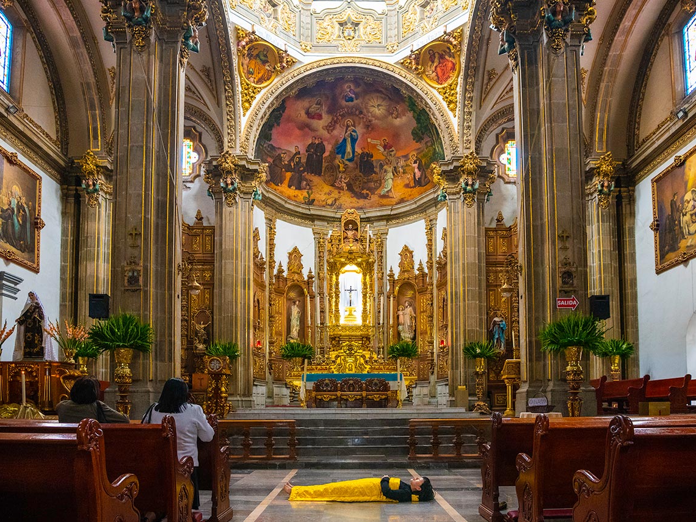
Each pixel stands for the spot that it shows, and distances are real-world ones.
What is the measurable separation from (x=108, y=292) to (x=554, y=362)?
13.8 metres

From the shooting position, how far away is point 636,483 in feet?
14.5

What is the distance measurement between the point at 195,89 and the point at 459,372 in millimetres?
12539

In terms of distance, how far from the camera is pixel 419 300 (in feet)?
99.0

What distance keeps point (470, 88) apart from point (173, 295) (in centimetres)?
1514

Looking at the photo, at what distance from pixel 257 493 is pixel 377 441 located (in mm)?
5642

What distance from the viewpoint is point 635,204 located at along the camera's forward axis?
23675mm

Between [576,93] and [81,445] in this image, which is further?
[576,93]

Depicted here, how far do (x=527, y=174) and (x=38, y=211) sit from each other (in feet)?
44.4

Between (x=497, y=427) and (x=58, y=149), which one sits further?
(x=58, y=149)

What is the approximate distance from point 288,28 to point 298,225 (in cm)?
783

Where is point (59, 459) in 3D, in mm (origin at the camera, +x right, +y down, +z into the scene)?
(-1639, 1127, 4432)

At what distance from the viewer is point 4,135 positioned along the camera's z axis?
19466mm

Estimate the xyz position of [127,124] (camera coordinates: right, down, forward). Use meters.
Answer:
(-4.00, -2.47, 14.12)

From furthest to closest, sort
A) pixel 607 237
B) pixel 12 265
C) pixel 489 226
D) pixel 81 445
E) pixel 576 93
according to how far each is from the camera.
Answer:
1. pixel 489 226
2. pixel 607 237
3. pixel 12 265
4. pixel 576 93
5. pixel 81 445

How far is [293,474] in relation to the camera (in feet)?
41.9

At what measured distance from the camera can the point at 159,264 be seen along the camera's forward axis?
1397 cm

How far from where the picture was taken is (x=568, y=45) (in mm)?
14527

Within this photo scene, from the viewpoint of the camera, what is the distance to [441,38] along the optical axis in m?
26.0

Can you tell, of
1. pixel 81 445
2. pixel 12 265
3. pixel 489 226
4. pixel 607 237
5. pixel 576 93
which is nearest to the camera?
pixel 81 445

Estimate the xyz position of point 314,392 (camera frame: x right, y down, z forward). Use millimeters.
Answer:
(-1012, 4015, 23681)

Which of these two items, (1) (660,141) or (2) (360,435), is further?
(1) (660,141)

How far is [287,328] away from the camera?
3051 centimetres
